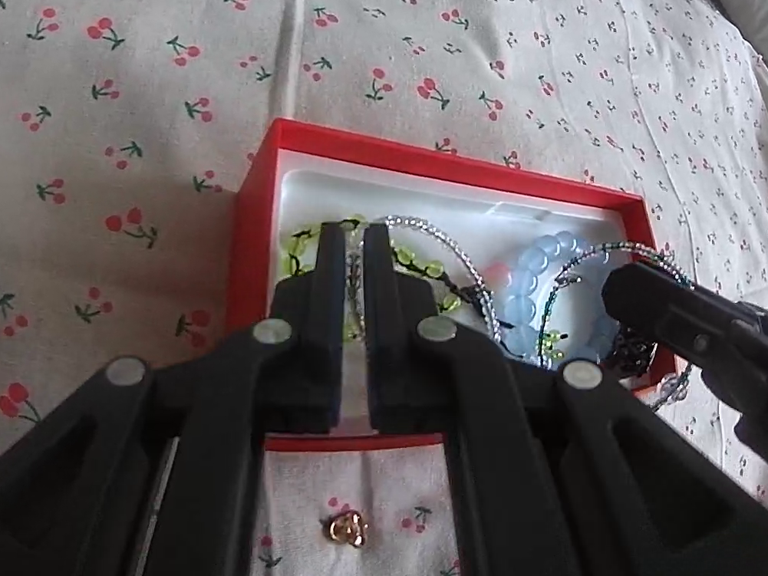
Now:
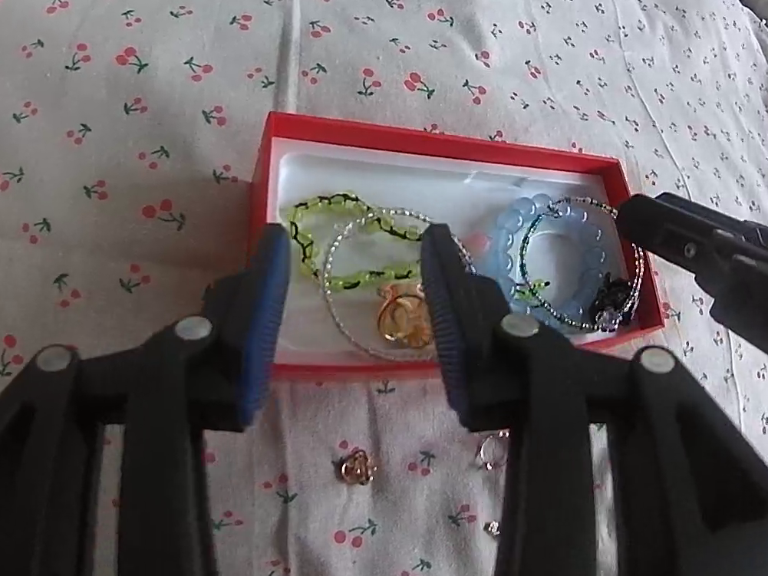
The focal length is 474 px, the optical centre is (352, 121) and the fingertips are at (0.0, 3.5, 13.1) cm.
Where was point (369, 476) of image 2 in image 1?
[359, 535]
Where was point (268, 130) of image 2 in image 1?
[271, 138]
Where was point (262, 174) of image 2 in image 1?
[258, 189]
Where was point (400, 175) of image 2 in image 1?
[418, 200]
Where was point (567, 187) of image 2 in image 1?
[588, 224]
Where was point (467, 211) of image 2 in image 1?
[487, 245]
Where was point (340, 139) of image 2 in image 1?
[354, 154]
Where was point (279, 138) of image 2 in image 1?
[286, 150]
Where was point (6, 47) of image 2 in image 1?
out of view
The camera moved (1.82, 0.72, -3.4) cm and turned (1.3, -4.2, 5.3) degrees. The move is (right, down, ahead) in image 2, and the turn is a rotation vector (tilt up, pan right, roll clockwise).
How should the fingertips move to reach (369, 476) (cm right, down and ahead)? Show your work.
Match in image 1: (359, 535)
Lens distortion: too large to triangulate
Depth by eye ≈ 15.0 cm
Right of the camera ≈ 0.7 cm
Down from the camera ≈ 14.2 cm
Offset = (right, down, depth) − fingertips = (0.7, 14.2, 15.0) − (0.0, 3.5, 13.1) = (0.7, 10.7, 1.9) cm
Between the fingers? no
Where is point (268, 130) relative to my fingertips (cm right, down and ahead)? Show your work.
Match in image 1: (271, 138)
Lens distortion: small
With the camera's turn undone = (271, 138) rotated by (-1.3, 4.2, -5.3) degrees = (309, 154)
Disparity in x = 309 − 268 = 41 px
Pixels from centre = 309 − 352 = -43 px
Depth = (focal length × move right − pixels from centre × move ahead) ÷ disparity = (474 × 1.82 − (-43) × (-3.4)) ÷ 41 = (862.68 − 146.2) ÷ 41 = 716.48 ÷ 41 = 17.5 cm
Right of the camera = (x − centre x) × depth ÷ focal length = (268 − 352) × 17.5 ÷ 474 = -3.1 cm
Down from the camera = (y − centre y) × depth ÷ focal length = (130 − 121) × 17.5 ÷ 474 = 0.3 cm
Offset = (right, down, depth) − fingertips = (-3.1, 0.3, 17.5) − (0.0, 3.5, 13.1) = (-3.1, -3.2, 4.4) cm
Between the fingers? no
